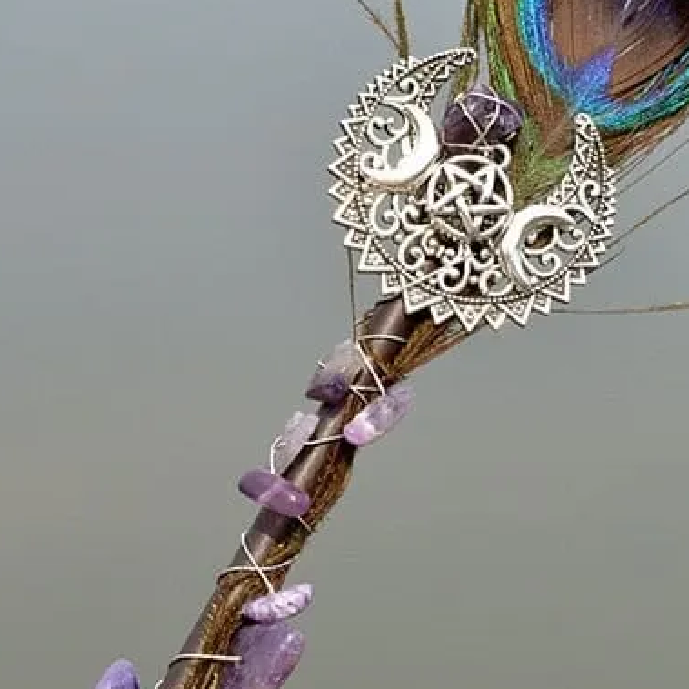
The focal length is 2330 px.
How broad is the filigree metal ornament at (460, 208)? 4.1 centimetres
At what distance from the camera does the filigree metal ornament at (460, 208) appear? 32.5 centimetres
